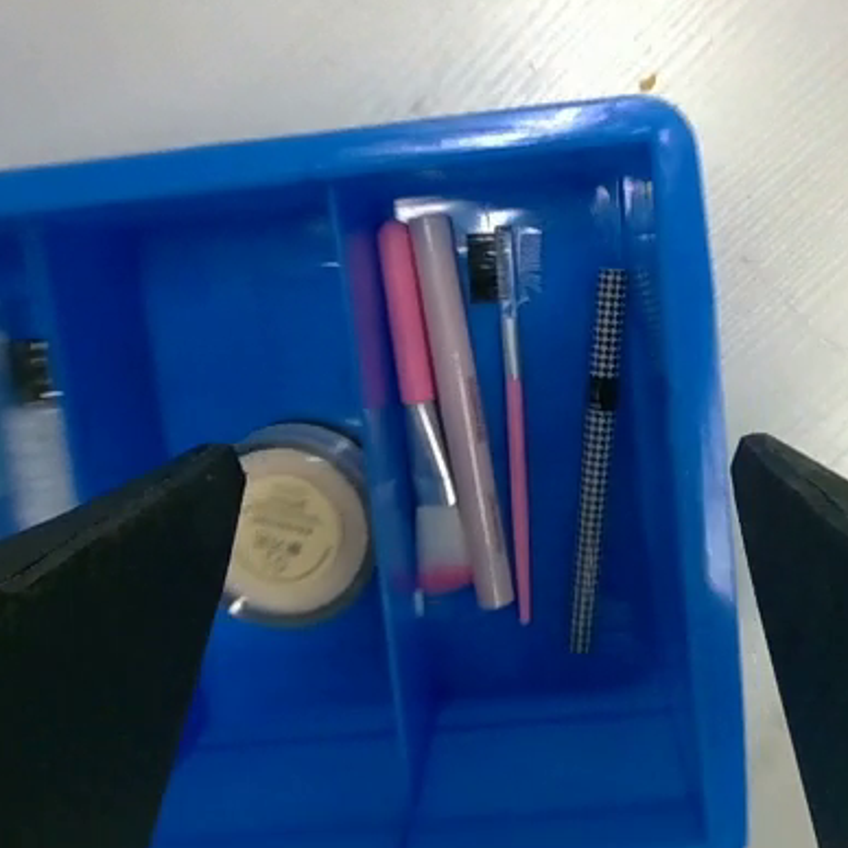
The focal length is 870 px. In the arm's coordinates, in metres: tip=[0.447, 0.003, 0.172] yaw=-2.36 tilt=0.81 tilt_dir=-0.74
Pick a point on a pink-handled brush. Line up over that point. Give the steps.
Pink-handled brush: pixel (508, 296)
Where the gripper would land: (523, 377)
Offset right in the image ≈ -0.004 m
Offset up in the image ≈ 0.027 m
Image right, in the arm's axes = (cos(yaw), sin(yaw)) = (cos(-2.36), sin(-2.36)) = (-0.710, -0.704)
Image up, in the arm's axes = (-sin(yaw), cos(yaw)) = (0.704, -0.710)
Move = offset right × image right + offset up × image up = -0.004 × (-0.710, -0.704) + 0.027 × (0.704, -0.710) = (0.022, -0.016) m
Goal = tip + move = (0.447, 0.003) + (0.022, -0.016) = (0.469, -0.013) m
Distance to move = √(0.022² + (-0.016)²) = 0.027 m
Lined up before moving (within 0.02 m)? 0.027 ≥ 0.02, so no
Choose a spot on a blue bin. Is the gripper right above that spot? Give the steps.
Blue bin: pixel (197, 285)
Where the gripper would land: (523, 377)
Offset right in the image ≈ -0.107 m
Offset up in the image ≈ 0.031 m
Image right, in the arm's axes = (cos(yaw), sin(yaw)) = (cos(-2.36), sin(-2.36)) = (-0.710, -0.704)
Image up, in the arm's axes = (-sin(yaw), cos(yaw)) = (0.704, -0.710)
Move = offset right × image right + offset up × image up = -0.107 × (-0.710, -0.704) + 0.031 × (0.704, -0.710) = (0.098, 0.053) m
Goal = tip + move = (0.447, 0.003) + (0.098, 0.053) = (0.545, 0.056) m
Distance to move = √(0.098² + 0.053²) = 0.111 m
Lined up (within 0.02 m)? 0.111 ≥ 0.02, so no
